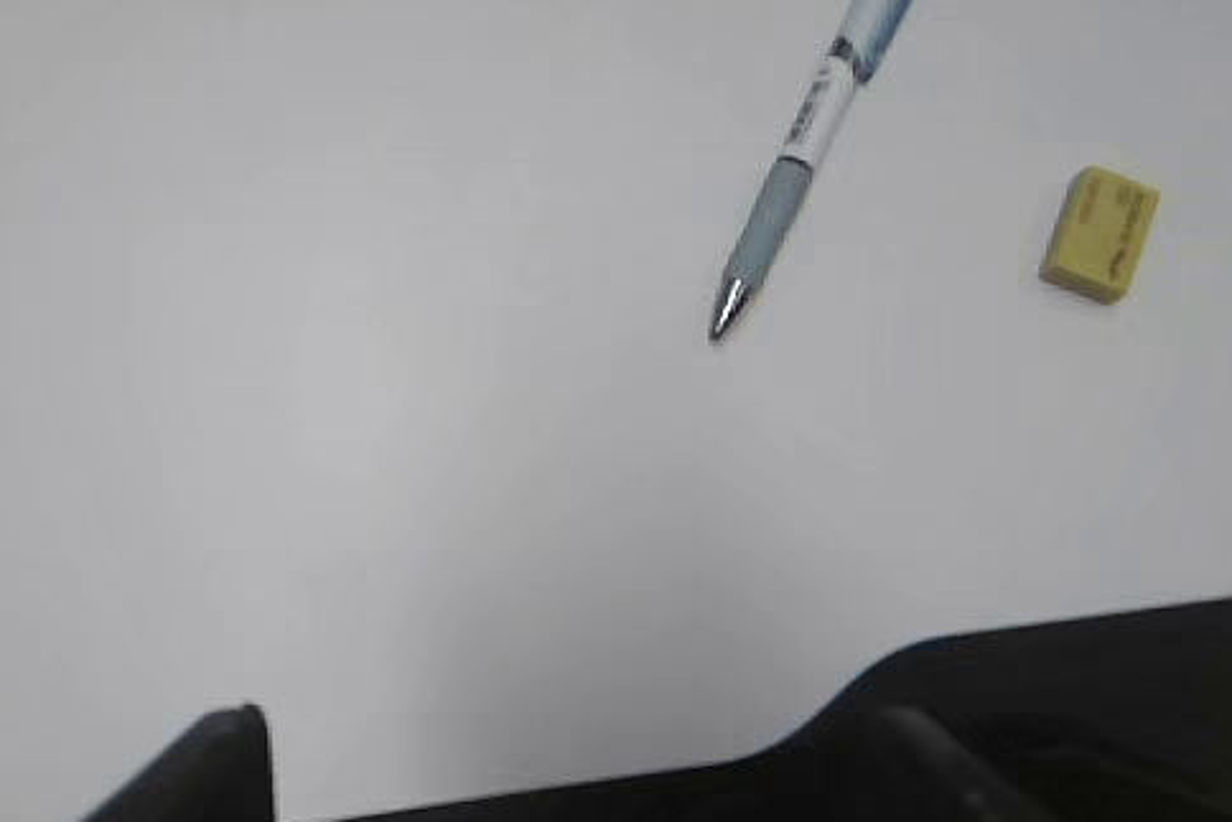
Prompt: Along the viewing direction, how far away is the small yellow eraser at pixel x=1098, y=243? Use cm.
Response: 34.2 centimetres

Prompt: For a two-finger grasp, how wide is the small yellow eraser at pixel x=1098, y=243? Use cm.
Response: 2.3 centimetres

